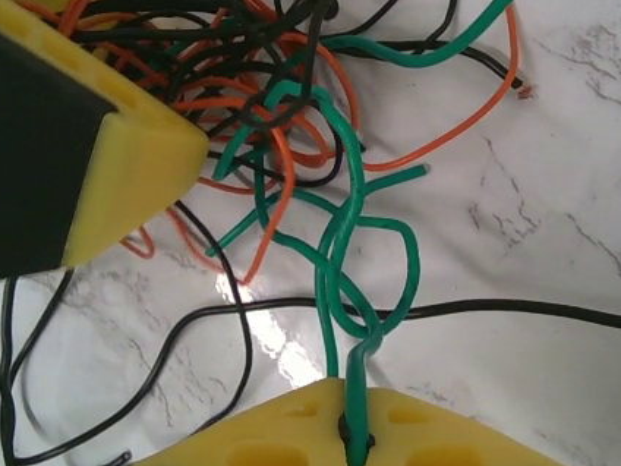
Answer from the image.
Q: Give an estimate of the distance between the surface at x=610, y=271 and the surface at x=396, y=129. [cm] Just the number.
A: 6.5
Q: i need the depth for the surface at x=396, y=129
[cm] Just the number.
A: 15.7
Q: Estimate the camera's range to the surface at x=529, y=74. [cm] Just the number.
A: 14.2
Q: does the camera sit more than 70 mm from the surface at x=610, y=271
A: yes
